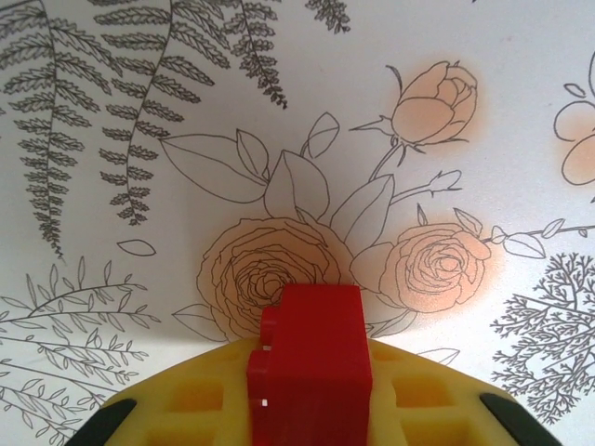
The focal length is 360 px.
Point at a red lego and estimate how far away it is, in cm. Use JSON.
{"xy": [310, 371], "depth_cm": 6.6}
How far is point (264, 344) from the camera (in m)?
0.084
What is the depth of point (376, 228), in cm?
8.8
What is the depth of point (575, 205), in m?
0.086
